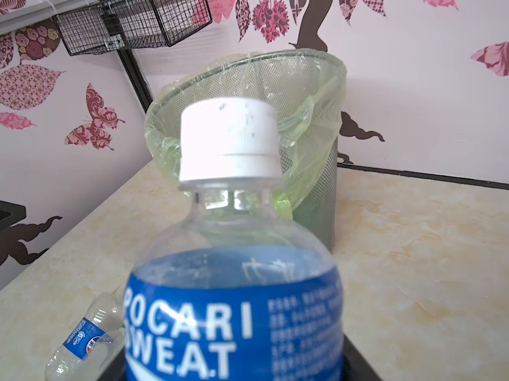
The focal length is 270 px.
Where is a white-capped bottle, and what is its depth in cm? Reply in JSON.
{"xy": [233, 297], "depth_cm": 5.4}
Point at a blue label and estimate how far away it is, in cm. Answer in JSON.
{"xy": [86, 332], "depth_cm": 41.0}
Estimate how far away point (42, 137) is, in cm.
69.5
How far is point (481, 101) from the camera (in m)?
0.469
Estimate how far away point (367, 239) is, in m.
0.466
